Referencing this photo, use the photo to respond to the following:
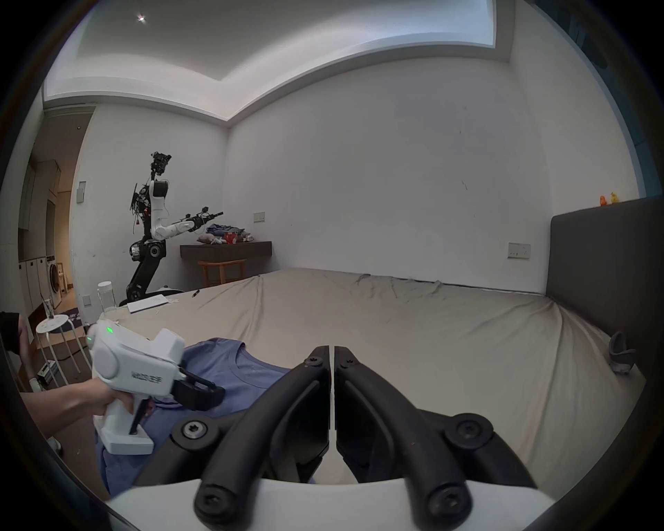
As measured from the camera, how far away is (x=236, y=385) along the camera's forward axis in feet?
1.03

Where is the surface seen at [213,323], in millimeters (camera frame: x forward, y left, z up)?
(575, 403, -198)

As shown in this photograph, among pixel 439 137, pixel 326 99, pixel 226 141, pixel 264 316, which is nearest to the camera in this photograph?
pixel 264 316

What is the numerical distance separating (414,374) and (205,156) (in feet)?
9.19

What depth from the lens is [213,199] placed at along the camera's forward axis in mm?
2079

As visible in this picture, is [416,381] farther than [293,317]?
No

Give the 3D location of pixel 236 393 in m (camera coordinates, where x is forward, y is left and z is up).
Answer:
(0.294, 0.182, -0.245)

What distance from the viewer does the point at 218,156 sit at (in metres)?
2.01

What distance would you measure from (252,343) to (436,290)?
3.092 ft

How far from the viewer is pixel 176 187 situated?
5.356ft

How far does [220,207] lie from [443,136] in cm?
247.9

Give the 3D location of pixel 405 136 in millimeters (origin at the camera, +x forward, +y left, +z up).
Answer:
(1113, -514, 906)

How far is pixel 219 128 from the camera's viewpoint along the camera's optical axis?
1.90 m

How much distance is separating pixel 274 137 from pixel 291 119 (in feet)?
0.82

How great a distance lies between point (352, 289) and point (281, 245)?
38.63 inches

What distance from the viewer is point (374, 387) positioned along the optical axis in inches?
2.66

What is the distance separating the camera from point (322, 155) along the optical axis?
1.44m

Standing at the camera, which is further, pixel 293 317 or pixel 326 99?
pixel 326 99

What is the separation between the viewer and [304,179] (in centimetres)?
154.7

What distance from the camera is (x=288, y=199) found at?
1.65 metres

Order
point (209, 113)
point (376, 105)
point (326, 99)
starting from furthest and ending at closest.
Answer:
point (209, 113) → point (326, 99) → point (376, 105)

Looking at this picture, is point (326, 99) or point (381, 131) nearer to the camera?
point (381, 131)

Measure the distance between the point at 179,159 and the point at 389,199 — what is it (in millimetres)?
2293
